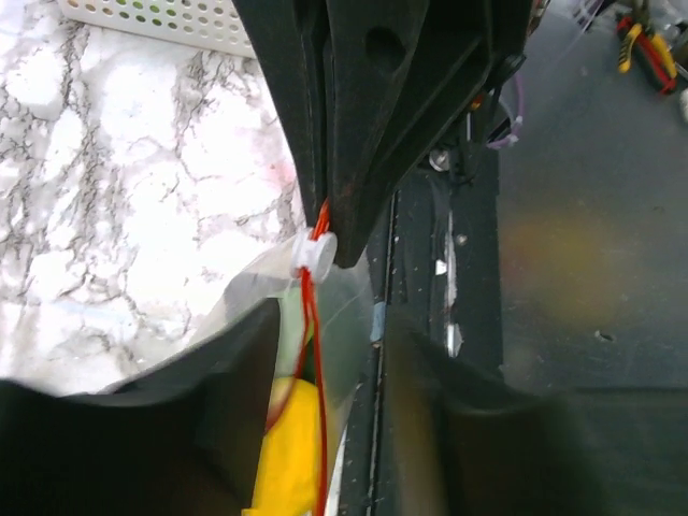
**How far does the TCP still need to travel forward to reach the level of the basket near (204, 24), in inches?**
14.6 in

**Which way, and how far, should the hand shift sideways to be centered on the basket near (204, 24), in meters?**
0.136 m to the left

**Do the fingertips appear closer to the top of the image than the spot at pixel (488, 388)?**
yes

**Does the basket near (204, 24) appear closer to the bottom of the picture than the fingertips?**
no

